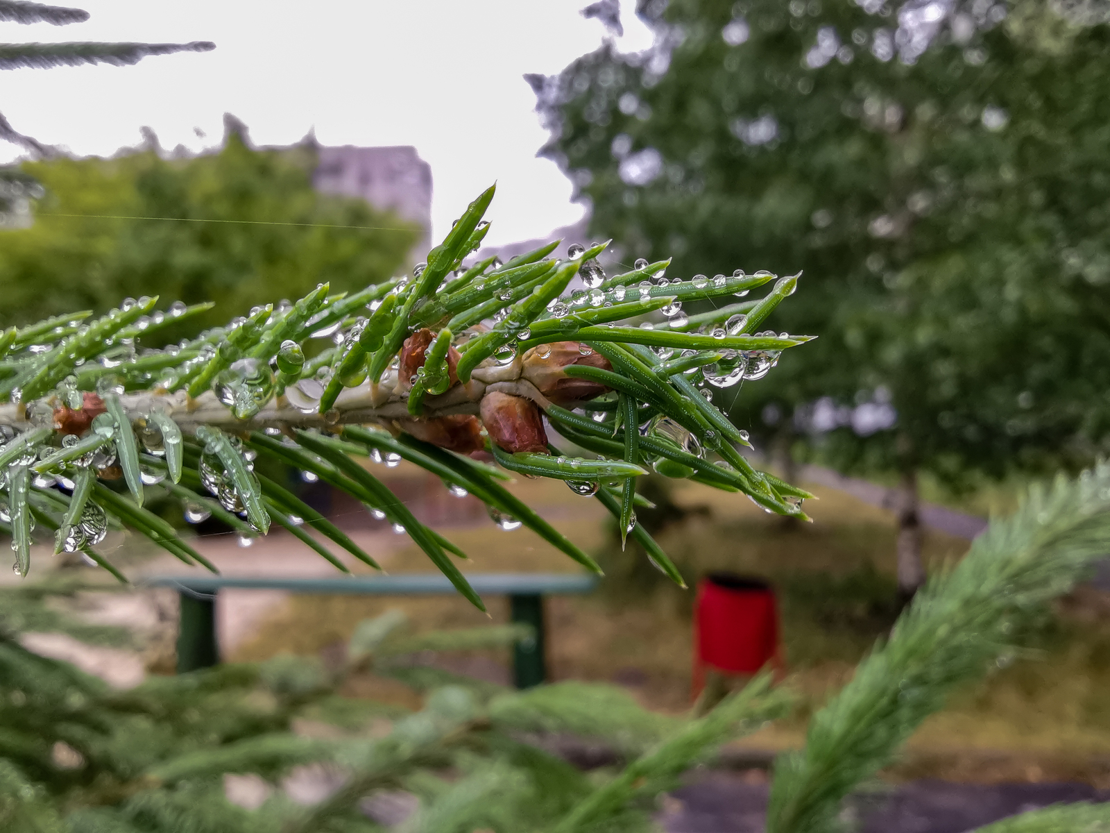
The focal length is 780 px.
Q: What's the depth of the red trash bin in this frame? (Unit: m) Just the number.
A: 3.67
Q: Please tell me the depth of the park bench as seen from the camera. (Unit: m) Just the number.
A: 3.07
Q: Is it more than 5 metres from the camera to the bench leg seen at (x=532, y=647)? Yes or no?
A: No.
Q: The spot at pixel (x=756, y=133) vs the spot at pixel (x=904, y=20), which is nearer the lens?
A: spot at pixel (x=904, y=20)
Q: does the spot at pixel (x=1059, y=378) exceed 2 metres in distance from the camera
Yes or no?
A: Yes.
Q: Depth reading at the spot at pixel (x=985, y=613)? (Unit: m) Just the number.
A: 1.14
